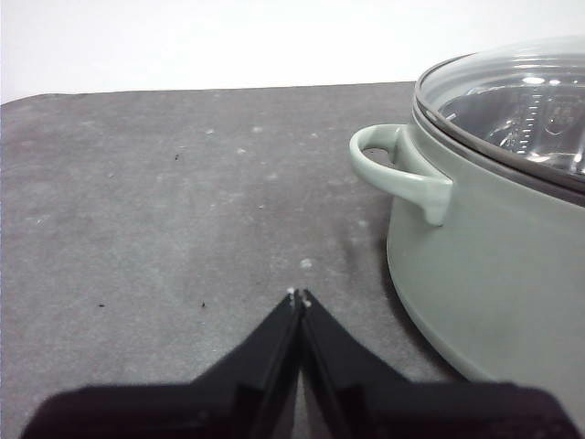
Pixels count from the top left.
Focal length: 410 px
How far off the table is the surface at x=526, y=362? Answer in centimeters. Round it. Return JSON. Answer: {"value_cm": 6}
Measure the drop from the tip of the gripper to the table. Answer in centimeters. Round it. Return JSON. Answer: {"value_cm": 12}
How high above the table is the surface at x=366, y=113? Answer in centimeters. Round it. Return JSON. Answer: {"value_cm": 0}
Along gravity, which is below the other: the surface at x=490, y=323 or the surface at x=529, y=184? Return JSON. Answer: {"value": "surface at x=490, y=323"}
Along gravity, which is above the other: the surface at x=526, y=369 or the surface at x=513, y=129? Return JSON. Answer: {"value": "surface at x=513, y=129"}
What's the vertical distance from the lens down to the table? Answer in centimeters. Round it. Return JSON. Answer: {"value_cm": 21}
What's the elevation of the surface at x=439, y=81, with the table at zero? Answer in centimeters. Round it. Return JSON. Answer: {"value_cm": 14}
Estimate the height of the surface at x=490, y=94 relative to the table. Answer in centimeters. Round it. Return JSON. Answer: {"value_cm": 12}
